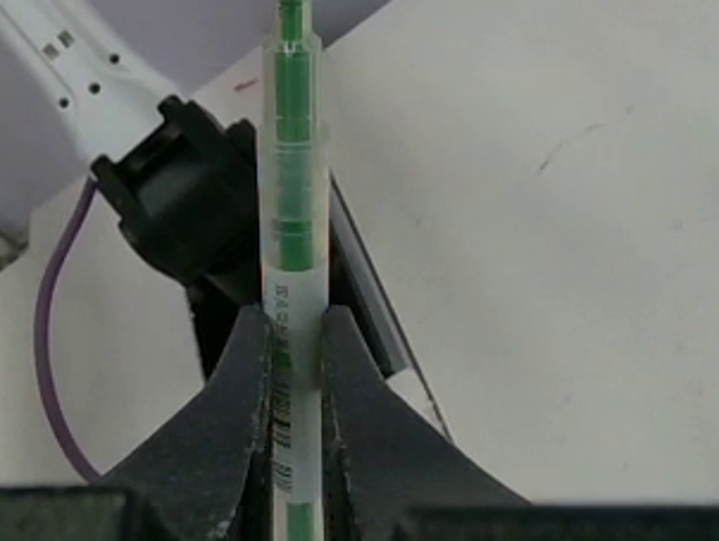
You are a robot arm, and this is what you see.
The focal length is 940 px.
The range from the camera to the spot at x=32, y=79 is 74 centimeters.
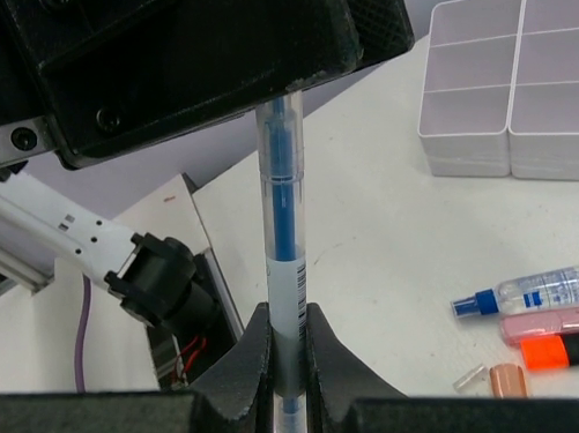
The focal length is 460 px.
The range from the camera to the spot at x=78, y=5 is 11 centimeters.
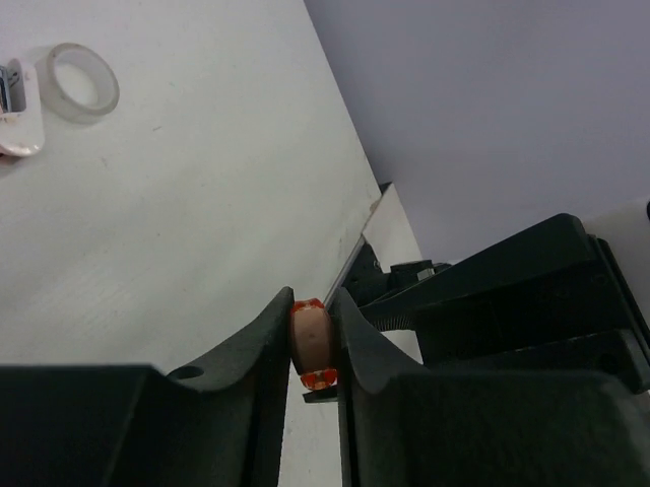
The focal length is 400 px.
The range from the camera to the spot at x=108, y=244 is 29 centimeters.
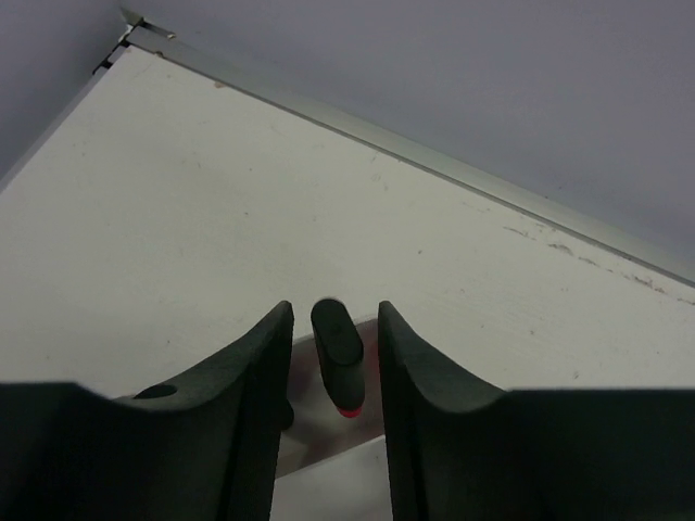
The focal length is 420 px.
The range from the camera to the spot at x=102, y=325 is 29 centimeters.
